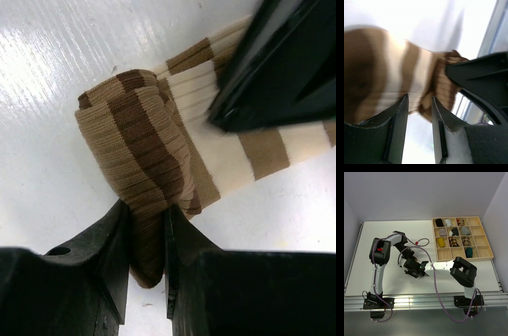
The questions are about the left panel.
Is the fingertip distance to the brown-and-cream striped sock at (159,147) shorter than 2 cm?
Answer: no
